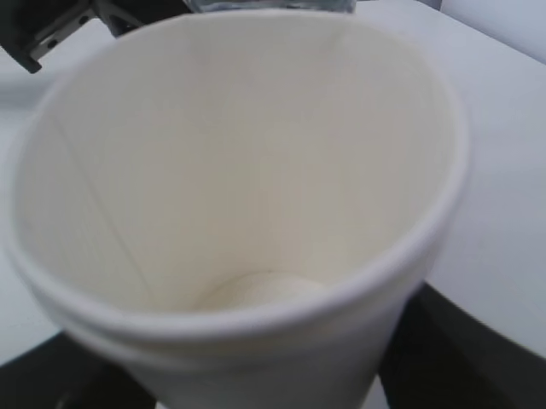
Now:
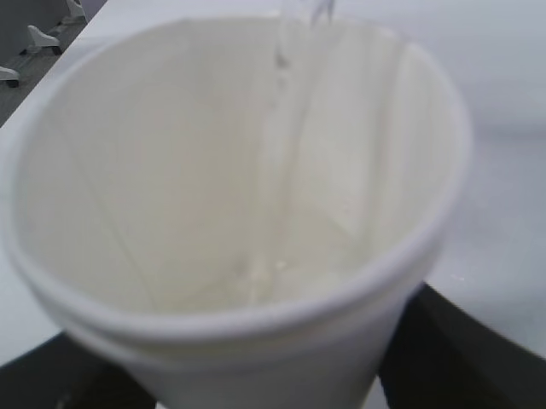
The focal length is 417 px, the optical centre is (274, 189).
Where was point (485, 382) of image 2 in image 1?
on the gripper
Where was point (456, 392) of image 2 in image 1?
on the gripper
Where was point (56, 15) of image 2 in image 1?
out of view
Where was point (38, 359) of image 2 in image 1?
on the gripper
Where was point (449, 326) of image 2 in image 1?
on the gripper
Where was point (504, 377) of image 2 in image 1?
on the gripper
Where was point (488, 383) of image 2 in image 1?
on the gripper
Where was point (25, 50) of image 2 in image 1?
out of view
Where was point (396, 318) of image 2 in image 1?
on the gripper
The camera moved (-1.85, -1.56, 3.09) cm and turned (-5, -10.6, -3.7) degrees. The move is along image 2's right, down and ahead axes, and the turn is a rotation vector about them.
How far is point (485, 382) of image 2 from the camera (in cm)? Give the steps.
Same point in image 1: it moves with the camera, so can't triangulate
Estimated depth ≈ 6.1 cm
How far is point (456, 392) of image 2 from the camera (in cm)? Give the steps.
Same point in image 1: it moves with the camera, so can't triangulate
Estimated depth ≈ 6.4 cm
